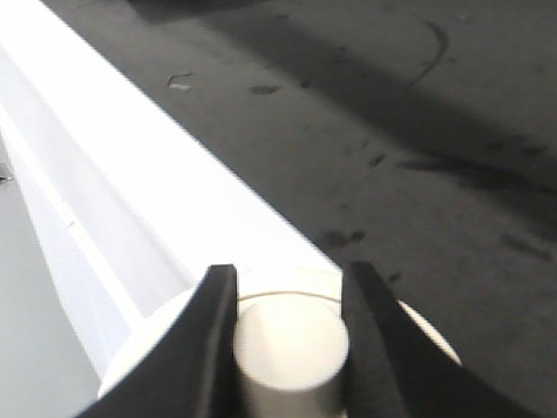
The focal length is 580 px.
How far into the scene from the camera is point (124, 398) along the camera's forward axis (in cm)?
7.6

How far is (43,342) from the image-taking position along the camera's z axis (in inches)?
52.69

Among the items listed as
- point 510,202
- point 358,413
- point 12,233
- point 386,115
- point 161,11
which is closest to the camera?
point 358,413

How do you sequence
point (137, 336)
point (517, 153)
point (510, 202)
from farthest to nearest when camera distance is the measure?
point (517, 153) > point (510, 202) > point (137, 336)

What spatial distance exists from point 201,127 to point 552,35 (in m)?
0.373

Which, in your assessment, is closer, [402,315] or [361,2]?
[402,315]

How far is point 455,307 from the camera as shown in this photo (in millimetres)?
308

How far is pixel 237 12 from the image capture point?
0.638 m

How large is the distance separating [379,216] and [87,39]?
391 millimetres

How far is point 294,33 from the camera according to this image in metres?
0.590

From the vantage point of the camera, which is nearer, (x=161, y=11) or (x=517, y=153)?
(x=517, y=153)

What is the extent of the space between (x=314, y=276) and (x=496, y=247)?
0.227m

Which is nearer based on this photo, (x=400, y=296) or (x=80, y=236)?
(x=400, y=296)

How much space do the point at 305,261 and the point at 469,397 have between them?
9.22 inches

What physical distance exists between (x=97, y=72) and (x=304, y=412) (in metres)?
0.437

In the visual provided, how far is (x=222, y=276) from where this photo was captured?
0.392 feet

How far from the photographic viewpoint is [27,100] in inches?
22.88

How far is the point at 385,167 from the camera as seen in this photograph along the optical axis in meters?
0.403

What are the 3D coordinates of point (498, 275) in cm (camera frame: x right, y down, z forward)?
(12.1, 3.6, 32.4)

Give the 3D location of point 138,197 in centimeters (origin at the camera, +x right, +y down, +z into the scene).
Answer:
(-8.5, -0.7, 35.7)

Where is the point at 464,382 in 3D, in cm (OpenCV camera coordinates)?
(2.5, 2.3, 7.9)

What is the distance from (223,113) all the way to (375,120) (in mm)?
123

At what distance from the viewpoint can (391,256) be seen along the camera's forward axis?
33.7cm
